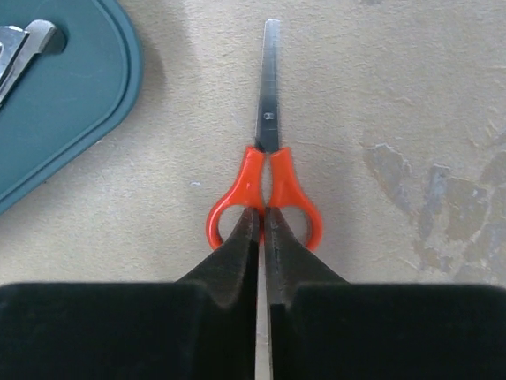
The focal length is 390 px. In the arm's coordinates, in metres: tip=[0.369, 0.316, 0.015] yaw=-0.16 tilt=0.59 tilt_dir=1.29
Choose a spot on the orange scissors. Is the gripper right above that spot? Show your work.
Orange scissors: at (244, 193)
Where the gripper would land: (261, 209)
Gap right in the picture ≈ -0.006 m
Gap up in the picture ≈ 0.008 m
Picture right, in the arm's axes = (cos(yaw), sin(yaw)) = (cos(-0.16), sin(-0.16)) = (0.987, -0.159)
Picture up, in the arm's axes = (-sin(yaw), cos(yaw)) = (0.159, 0.987)
Move = gap right · picture right + gap up · picture up = -0.006 · (0.987, -0.159) + 0.008 · (0.159, 0.987) = (-0.005, 0.009) m
Target = tip + move = (0.369, 0.316) + (-0.005, 0.009) = (0.364, 0.325) m
Distance to move = √((-0.005)² + 0.009²) = 0.010 m
Lined up (within 0.02 m)? 0.010 < 0.02, so yes
